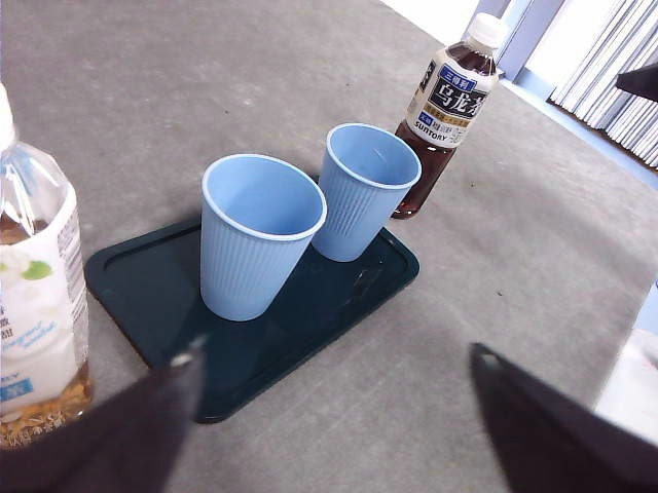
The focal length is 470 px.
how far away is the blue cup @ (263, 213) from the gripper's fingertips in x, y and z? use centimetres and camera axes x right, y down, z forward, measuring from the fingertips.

(-5.9, -5.7, 24.9)

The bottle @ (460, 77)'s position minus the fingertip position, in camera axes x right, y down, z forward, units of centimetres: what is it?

(10.7, -17.8, 28.6)

